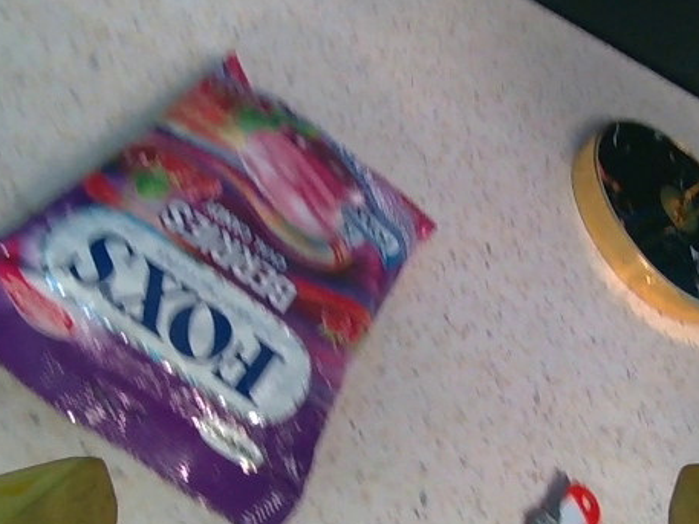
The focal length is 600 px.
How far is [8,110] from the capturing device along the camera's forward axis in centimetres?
24.1

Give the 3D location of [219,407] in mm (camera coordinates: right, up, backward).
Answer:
(-43, -48, -199)

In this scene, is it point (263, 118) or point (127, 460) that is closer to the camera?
point (127, 460)

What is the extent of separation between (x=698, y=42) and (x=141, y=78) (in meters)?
0.483

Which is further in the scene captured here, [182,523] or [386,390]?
[386,390]

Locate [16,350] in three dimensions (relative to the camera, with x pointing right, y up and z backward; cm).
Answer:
(-10.6, -2.8, -19.3)

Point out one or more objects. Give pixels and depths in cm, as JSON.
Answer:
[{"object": "red-tagged key", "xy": [566, 520], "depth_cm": 26.0}]

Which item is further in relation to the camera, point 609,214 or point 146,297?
point 609,214

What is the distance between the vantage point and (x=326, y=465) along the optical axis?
22.6cm

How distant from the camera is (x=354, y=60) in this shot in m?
0.348

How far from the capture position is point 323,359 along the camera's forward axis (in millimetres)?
218

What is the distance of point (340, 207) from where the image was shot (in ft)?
0.837

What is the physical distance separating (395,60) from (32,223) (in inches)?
9.46

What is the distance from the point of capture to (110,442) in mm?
197

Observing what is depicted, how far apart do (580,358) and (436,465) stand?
0.116m

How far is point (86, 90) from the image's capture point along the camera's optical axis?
0.260 metres

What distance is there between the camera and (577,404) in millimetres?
297

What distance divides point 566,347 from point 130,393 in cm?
22.2
